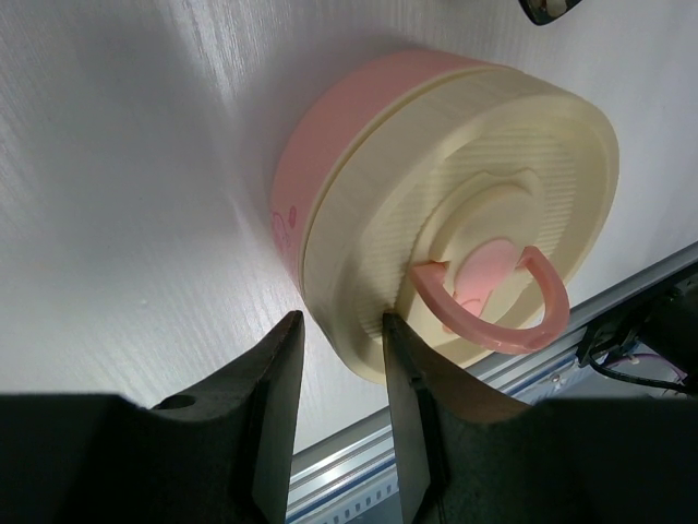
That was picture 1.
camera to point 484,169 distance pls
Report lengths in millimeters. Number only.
122
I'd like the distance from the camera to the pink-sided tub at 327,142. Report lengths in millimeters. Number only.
131
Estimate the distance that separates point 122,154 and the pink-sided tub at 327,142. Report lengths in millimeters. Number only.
64
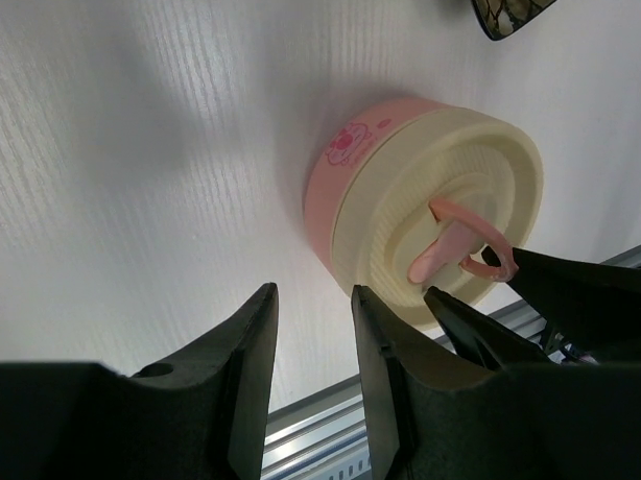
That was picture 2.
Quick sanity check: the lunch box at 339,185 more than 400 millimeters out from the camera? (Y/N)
N
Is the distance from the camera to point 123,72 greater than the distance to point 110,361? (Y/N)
N
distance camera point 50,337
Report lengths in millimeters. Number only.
196
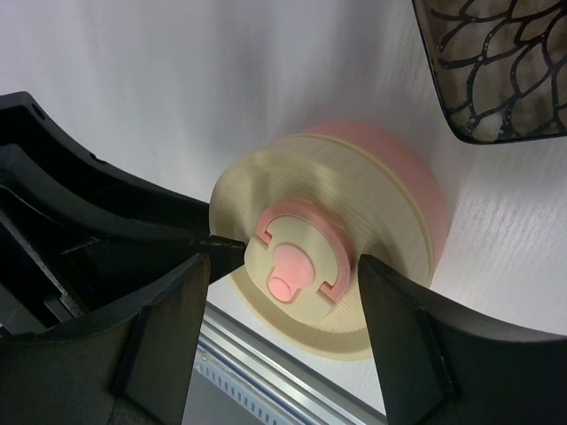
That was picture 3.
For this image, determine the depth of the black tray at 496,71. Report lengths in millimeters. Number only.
131
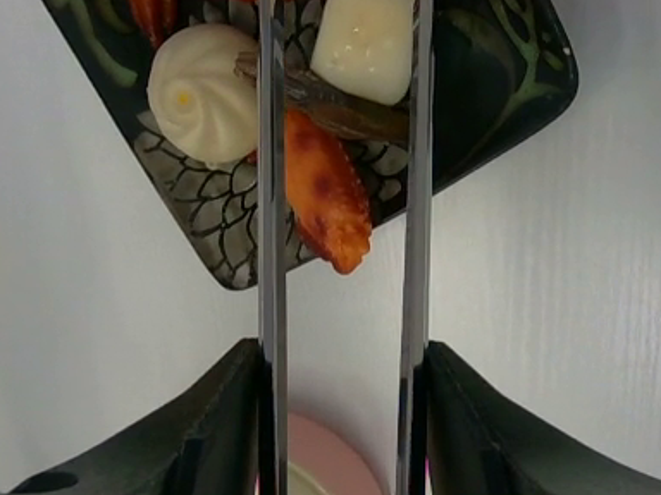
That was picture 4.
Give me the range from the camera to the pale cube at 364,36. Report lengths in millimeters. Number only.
249
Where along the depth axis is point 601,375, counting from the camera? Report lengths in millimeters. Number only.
281
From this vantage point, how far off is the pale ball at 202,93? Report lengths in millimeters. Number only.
273
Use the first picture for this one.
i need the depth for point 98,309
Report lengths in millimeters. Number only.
157
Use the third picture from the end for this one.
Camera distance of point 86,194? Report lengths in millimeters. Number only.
173
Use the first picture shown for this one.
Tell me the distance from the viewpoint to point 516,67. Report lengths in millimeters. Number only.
187
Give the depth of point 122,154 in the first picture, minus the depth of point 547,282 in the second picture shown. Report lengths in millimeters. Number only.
-49
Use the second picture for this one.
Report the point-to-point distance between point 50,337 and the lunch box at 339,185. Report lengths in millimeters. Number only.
158
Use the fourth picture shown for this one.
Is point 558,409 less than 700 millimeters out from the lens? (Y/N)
Y
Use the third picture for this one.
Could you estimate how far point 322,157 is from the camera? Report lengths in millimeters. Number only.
142
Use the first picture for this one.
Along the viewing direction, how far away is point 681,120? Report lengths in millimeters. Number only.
280
